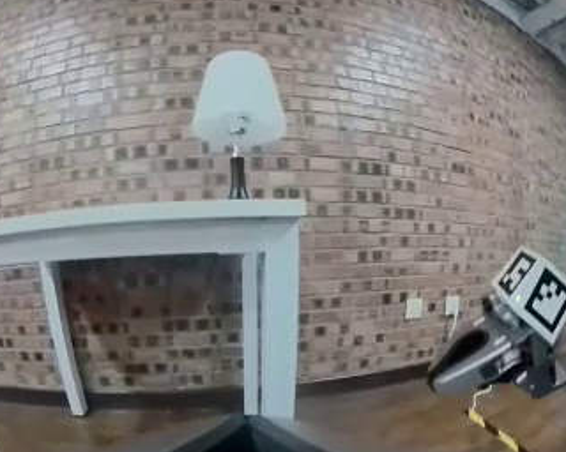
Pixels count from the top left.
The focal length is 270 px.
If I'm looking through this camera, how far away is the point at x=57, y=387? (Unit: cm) Approximately 74.2 cm.
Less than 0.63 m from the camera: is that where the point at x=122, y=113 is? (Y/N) N
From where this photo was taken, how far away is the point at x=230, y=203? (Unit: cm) 35.4 cm, roughly.
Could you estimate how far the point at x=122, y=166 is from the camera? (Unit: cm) Its depth is about 88.0 cm.
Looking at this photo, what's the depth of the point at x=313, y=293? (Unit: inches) It's about 40.8 in away.
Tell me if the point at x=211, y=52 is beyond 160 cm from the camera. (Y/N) N
